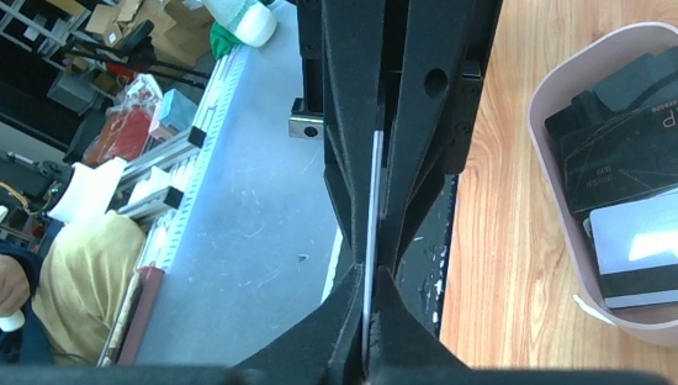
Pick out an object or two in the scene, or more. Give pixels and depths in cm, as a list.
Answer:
- card [372, 200]: 16.9 cm
- oval pink tray [674, 330]: 22.2 cm

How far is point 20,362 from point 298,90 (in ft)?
2.357

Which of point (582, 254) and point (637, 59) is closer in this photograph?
point (582, 254)

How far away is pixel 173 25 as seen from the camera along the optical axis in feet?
11.927

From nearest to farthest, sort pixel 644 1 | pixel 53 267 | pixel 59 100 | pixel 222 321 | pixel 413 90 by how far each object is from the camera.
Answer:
pixel 413 90 → pixel 644 1 → pixel 222 321 → pixel 53 267 → pixel 59 100

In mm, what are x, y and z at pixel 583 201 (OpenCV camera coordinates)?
(142, 5, 295)

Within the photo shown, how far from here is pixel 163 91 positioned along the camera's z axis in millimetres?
3678

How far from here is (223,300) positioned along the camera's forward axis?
59.6 centimetres

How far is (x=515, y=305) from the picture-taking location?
1.085ft

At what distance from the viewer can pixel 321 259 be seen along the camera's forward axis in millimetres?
499

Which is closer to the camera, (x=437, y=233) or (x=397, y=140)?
(x=397, y=140)

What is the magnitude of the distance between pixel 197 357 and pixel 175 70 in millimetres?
3328

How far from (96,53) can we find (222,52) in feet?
10.324

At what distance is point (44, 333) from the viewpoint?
1015mm

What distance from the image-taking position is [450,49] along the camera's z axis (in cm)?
16.5

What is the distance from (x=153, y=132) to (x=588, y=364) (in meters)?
3.247

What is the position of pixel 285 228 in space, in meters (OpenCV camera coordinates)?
(-0.055, 0.039, 0.570)

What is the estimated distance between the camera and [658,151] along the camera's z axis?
275 mm
